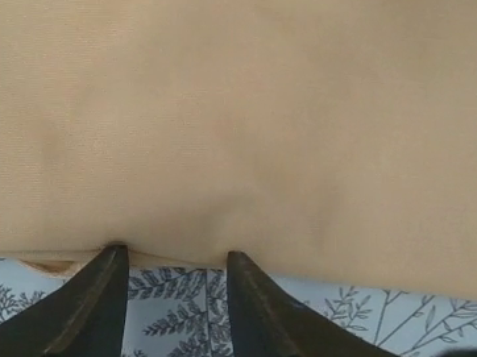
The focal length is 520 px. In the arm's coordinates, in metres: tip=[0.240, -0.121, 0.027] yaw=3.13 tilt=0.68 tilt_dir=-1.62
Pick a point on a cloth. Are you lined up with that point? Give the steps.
Cloth: at (336, 78)
Where the gripper would land if lowered vertically: (175, 253)
Gap right in the image ≈ 0.044 m
Gap up in the image ≈ 0.053 m
Image right, in the arm's axes = (cos(yaw), sin(yaw)) = (cos(3.13), sin(3.13)) = (-1.000, 0.012)
Image up, in the arm's axes = (-sin(yaw), cos(yaw)) = (-0.012, -1.000)
Move = gap right * image right + gap up * image up = 0.044 * (-1.000, 0.012) + 0.053 * (-0.012, -1.000) = (-0.045, -0.052) m
New position = tip + move = (0.240, -0.121) + (-0.045, -0.052) = (0.195, -0.173) m
Length of the move = sqrt((-0.045)^2 + (-0.052)^2) = 0.069 m
Lined up (within 0.02 m)? 0.069 >= 0.02, so no
